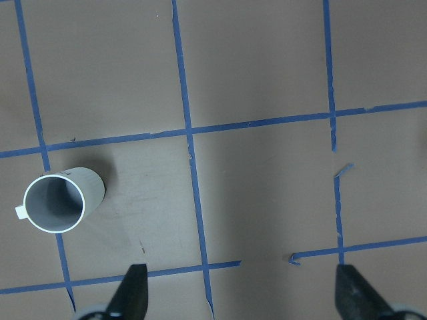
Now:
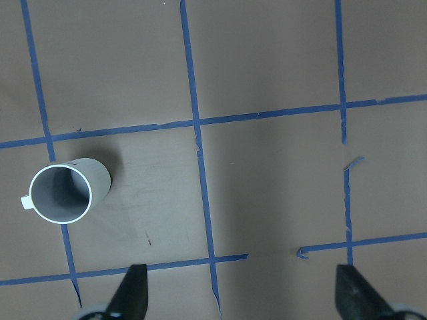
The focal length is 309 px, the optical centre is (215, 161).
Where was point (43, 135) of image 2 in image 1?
[37, 145]
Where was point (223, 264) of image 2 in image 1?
[217, 271]
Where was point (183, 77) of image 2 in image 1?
[175, 87]
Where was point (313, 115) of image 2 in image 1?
[303, 124]
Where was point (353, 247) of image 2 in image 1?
[345, 253]
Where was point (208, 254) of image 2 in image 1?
[201, 261]
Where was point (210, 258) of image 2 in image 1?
[203, 265]
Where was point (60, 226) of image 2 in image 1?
[54, 235]
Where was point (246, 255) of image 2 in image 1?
[239, 262]
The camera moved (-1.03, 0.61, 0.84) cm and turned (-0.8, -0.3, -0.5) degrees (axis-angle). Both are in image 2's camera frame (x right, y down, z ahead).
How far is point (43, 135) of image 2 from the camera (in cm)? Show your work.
Same point in image 1: (37, 145)
Lens distortion: small
Corrected for the turn = (37, 145) rotated by (0.8, 0.3, 0.5) degrees = (39, 139)
Disparity in x = 39 - 43 = -4 px, too small to triangulate
Estimated depth ≈ 50.0 cm
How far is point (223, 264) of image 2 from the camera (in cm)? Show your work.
Same point in image 1: (217, 271)
Lens distortion: small
Corrected for the turn = (217, 271) rotated by (0.8, 0.3, 0.5) degrees = (218, 266)
Disparity in x = 218 - 223 = -5 px, too small to triangulate
Estimated depth ≈ 53.8 cm
